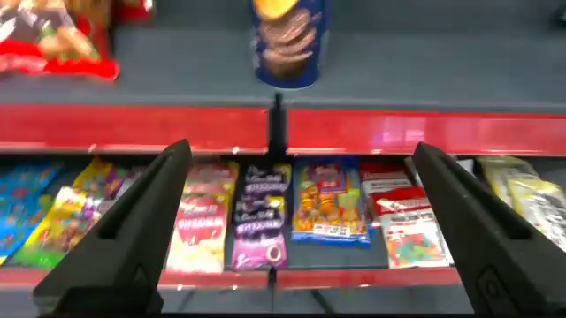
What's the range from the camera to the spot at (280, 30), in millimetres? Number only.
229

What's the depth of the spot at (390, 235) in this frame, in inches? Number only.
23.9

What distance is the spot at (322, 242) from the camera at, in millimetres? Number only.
595

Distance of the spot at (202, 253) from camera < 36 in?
Yes

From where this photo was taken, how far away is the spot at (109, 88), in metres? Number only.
0.266

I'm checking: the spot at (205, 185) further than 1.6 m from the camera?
No

